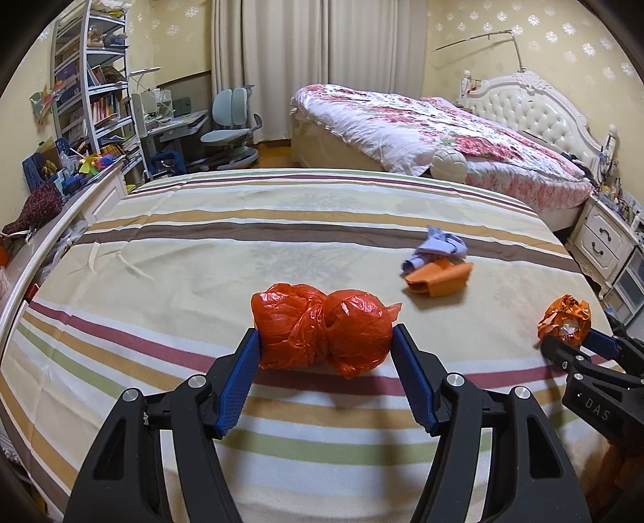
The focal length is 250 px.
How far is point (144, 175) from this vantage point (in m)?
1.324

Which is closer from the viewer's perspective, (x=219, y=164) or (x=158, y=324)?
(x=158, y=324)

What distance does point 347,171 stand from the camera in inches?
14.02

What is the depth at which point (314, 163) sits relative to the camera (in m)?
1.572

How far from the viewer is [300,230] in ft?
0.780

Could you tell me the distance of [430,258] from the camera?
0.191 meters

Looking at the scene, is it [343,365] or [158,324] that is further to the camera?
[158,324]

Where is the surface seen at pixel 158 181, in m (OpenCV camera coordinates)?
(-0.324, -0.174, 0.378)

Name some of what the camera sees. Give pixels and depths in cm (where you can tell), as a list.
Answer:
- crumpled lilac cloth (439, 248): 18.9 cm
- rail (48, 241)
- orange cloth (439, 278): 16.5 cm
- striped bed (201, 250): 21.6 cm
- orange printed bag (566, 322)

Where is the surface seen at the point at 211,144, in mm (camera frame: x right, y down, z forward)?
(-965, -1067, 1732)

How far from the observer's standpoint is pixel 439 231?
209 millimetres

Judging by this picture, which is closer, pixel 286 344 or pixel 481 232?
pixel 286 344

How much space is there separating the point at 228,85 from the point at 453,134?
7.616 ft

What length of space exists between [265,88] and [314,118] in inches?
59.15

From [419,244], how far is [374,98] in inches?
76.41

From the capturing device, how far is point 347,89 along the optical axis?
158.9cm

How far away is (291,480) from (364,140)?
79.1 cm

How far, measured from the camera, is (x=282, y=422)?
113 millimetres
